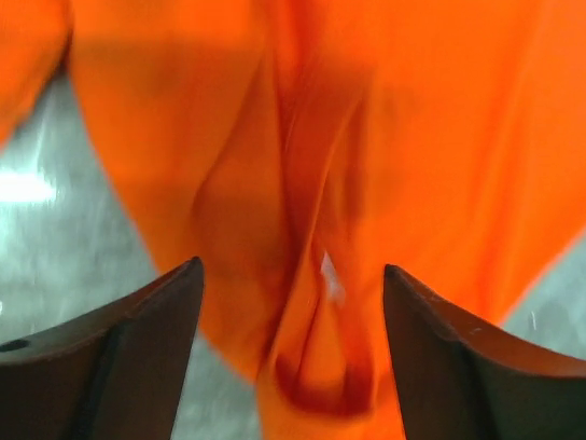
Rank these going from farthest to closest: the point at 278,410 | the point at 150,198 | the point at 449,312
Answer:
the point at 278,410 → the point at 150,198 → the point at 449,312

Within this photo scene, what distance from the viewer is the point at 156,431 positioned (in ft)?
0.353

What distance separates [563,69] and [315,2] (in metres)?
0.159

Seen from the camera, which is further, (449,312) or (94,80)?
(94,80)

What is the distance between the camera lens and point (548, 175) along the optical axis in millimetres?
261

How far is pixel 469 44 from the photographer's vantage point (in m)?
0.209

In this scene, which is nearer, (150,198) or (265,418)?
(150,198)

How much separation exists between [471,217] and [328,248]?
0.324 ft

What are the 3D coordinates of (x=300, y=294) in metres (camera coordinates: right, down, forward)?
(0.003, 0.035, 0.198)

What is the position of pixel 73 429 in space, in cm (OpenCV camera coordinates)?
(-3.6, 3.5, 7.1)

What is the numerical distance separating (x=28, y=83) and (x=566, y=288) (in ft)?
1.165

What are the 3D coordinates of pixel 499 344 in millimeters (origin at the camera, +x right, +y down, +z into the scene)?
(39, 24, 78)

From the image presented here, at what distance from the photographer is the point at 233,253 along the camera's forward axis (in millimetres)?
192

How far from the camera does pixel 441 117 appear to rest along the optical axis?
0.714ft

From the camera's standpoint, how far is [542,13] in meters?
0.218

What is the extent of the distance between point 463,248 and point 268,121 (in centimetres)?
15.1

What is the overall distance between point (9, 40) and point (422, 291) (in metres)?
0.157

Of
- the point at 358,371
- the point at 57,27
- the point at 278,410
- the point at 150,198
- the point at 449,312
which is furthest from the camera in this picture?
the point at 358,371

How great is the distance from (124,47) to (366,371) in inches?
7.42

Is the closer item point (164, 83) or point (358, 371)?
point (164, 83)

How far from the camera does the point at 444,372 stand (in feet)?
0.261

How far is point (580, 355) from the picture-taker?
0.349 m

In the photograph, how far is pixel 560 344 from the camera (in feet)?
1.095
